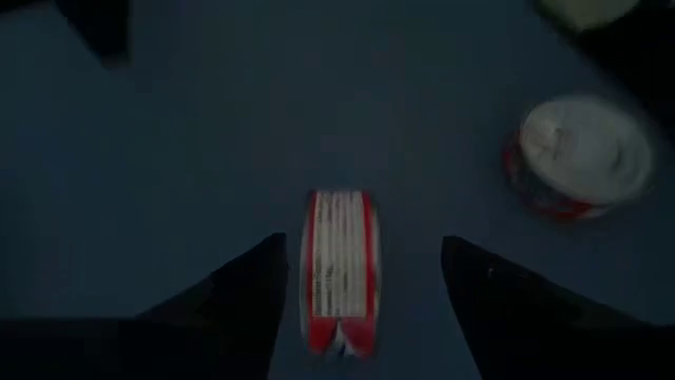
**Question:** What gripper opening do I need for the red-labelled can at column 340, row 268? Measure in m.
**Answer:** Somewhere near 0.033m.

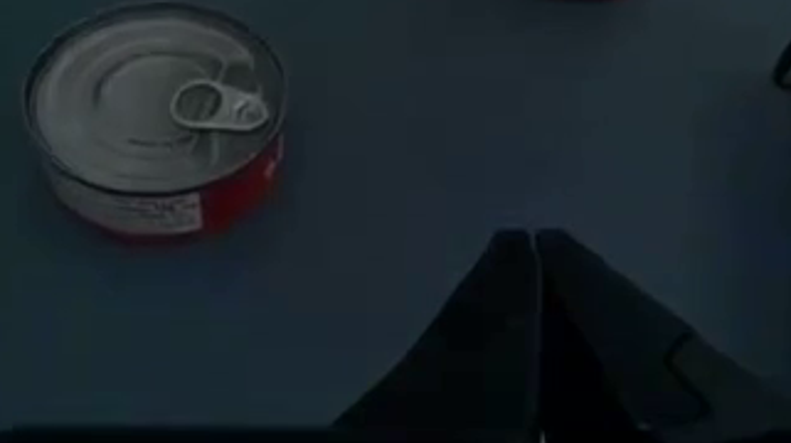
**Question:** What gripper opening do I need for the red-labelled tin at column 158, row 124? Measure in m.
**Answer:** Somewhere near 0.080m.

